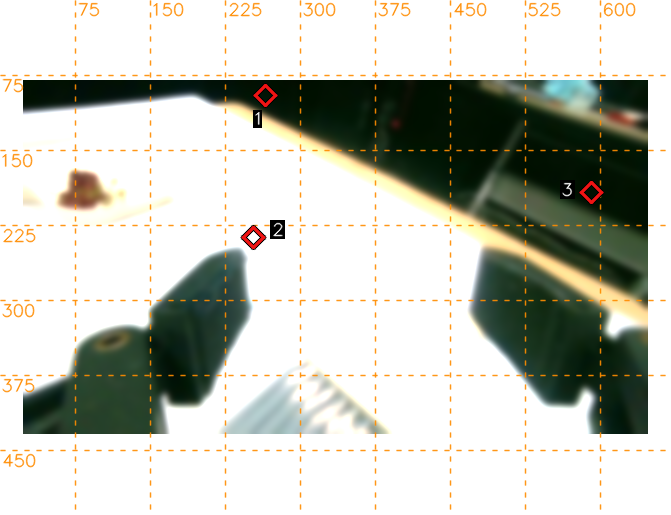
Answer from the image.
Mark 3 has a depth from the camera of 1.376 m.
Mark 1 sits 1.542 m from the camera.
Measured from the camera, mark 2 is 0.333 m away.
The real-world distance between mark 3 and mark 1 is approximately 1.539 m.
